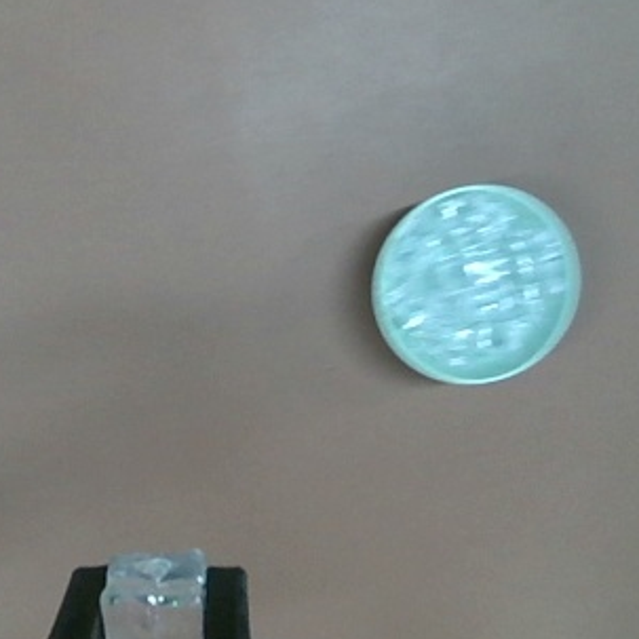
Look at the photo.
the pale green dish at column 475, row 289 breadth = 0.138 m
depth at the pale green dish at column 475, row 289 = 0.562 m
